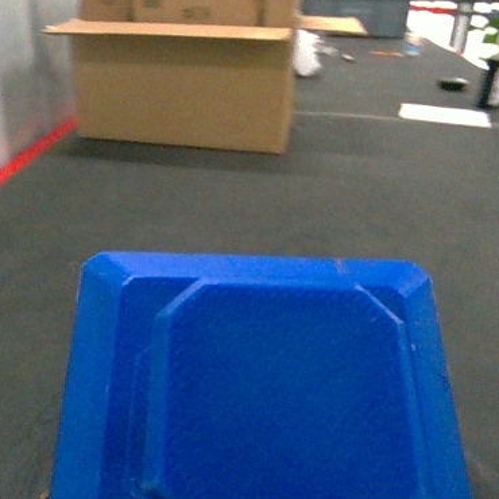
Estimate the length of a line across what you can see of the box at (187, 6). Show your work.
Actual span ≈ 25.4 cm
Opposite edges: (132, 6), (258, 6)
Span in the image = 258 - 132 = 126 px
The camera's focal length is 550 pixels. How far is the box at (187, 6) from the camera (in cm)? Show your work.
Depth = focal length * actual span / span in the image = 550 * 25.4 / 126 = 110.9 cm
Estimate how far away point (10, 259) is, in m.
0.759
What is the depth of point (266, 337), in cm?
6.7
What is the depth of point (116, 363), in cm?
6.6
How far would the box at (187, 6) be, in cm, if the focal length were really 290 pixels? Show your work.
Depth = focal length * actual span / span in the image = 290 * 25.4 / 126 = 58.5 cm
